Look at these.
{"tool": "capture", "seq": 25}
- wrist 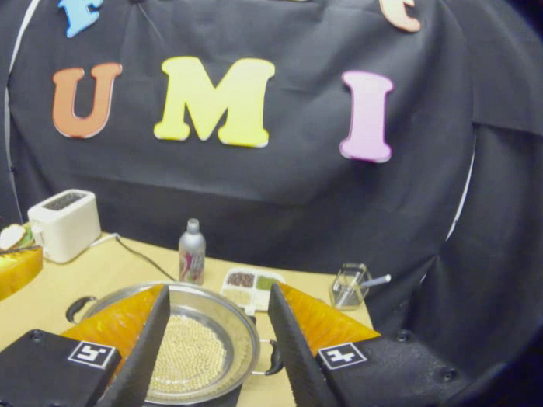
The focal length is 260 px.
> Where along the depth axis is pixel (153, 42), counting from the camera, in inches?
23.2 inches
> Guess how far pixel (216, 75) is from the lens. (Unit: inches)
25.4 inches
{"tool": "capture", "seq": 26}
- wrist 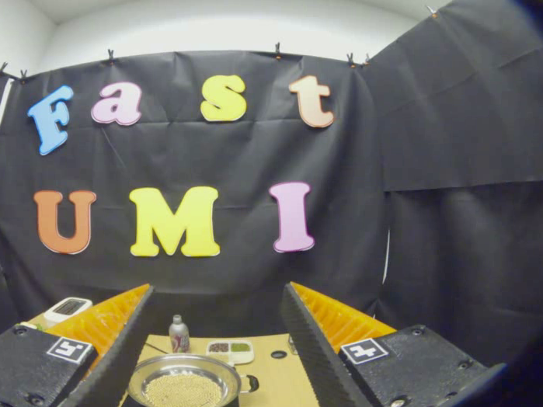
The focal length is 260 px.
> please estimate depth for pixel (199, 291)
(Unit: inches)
34.9 inches
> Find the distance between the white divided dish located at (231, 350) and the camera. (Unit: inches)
28.4 inches
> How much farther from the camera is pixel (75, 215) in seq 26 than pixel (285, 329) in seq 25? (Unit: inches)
26.3 inches
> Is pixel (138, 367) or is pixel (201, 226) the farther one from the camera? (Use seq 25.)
Pixel (201, 226)
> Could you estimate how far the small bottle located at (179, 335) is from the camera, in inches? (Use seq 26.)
24.9 inches
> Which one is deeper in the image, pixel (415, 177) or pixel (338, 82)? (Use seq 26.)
Pixel (338, 82)
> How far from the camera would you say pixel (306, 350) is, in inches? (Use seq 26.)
3.8 inches
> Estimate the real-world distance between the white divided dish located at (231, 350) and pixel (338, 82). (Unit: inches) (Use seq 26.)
56.2 inches
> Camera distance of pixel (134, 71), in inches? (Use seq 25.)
23.9 inches
